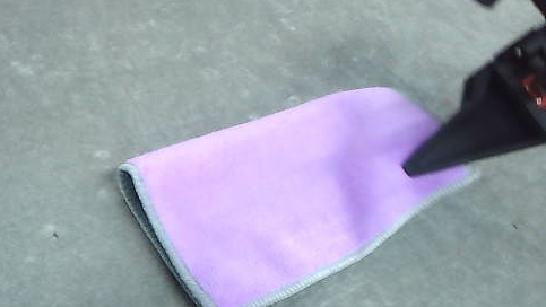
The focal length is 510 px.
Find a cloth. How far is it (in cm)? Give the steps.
Pixel: (256, 209)
Edge pixels: (262, 118), (340, 268)
Size in the image = √((340 - 262)² + (268 - 118)²) = 169 px
True size ≈ 12.7 cm
Depth = focal length × true size / size in the image = 510 × 12.7 / 169 = 38.3 cm
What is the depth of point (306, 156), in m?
0.384
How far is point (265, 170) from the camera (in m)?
0.367
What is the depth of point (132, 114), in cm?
37.9
